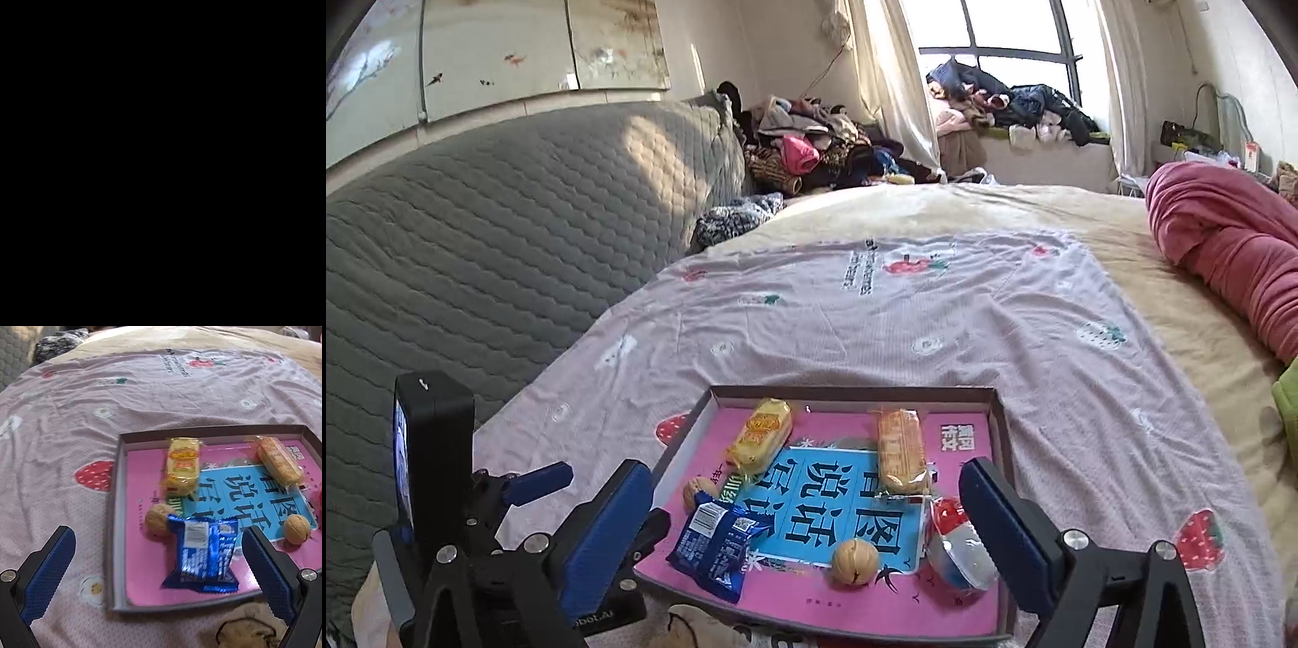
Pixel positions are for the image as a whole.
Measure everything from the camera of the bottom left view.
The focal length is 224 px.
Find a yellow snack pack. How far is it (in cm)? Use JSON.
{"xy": [182, 465], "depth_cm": 26.6}
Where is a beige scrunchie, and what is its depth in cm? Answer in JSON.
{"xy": [247, 635], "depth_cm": 12.0}
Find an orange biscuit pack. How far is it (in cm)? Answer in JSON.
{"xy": [278, 459], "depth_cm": 26.3}
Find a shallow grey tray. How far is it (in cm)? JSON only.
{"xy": [118, 508], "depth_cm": 23.7}
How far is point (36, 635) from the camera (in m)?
0.137
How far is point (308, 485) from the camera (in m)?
0.262
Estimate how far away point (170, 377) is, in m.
0.504
